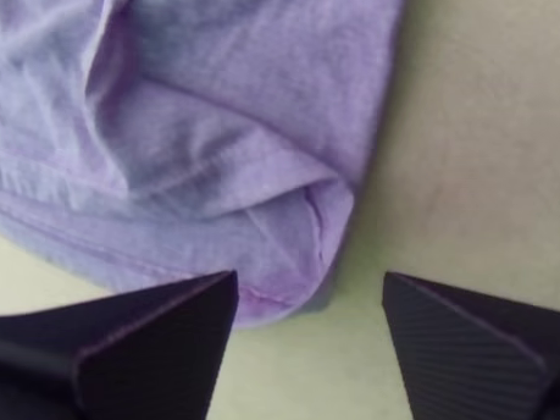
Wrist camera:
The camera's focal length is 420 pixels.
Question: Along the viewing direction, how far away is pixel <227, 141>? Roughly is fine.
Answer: 15 centimetres

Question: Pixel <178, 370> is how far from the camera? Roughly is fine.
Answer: 7 centimetres

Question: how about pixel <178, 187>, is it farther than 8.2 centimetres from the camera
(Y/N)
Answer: Y

